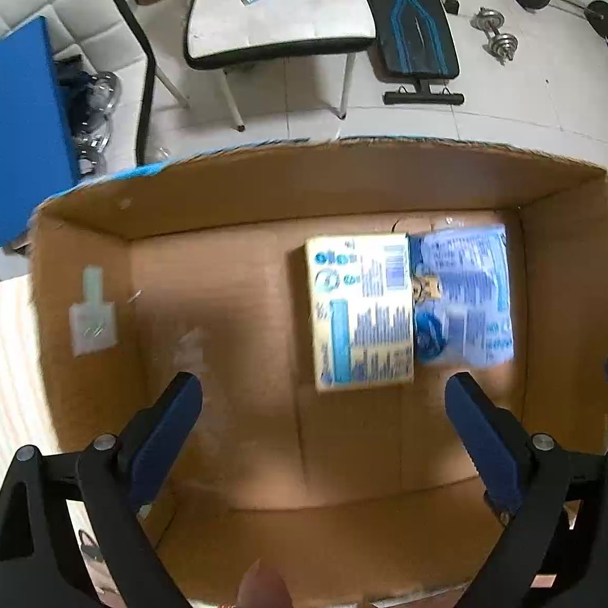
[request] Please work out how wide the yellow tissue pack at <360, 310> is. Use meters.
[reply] 0.061
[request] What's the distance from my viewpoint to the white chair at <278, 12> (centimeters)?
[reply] 52.1
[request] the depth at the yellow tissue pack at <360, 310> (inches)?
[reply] 7.1
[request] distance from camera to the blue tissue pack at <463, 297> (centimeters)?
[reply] 19.6
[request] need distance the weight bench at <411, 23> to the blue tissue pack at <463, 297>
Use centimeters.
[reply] 112.9
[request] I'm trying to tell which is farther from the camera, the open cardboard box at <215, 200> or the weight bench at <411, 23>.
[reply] weight bench
